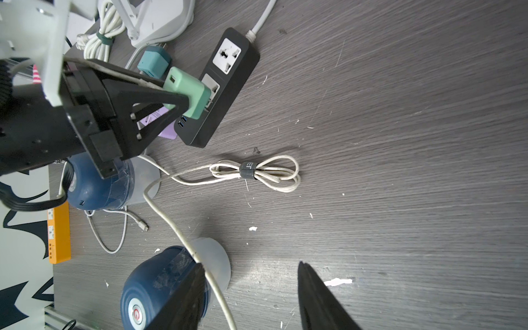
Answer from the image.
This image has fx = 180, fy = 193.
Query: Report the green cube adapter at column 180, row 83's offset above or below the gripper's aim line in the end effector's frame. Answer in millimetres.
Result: 74 millimetres up
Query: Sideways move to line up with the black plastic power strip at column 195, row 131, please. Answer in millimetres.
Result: 87 millimetres to the left
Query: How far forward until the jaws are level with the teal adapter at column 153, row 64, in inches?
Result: Approximately 11.5 inches
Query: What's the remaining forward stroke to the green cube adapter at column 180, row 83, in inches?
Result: Approximately 5.8 inches
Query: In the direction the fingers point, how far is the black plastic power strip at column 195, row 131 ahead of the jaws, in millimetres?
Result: Approximately 195 millimetres
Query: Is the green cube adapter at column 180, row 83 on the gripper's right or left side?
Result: Left
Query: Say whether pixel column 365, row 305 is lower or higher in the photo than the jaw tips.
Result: Lower
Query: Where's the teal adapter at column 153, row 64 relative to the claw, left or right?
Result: Left
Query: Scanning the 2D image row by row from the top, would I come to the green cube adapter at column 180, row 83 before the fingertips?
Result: Yes
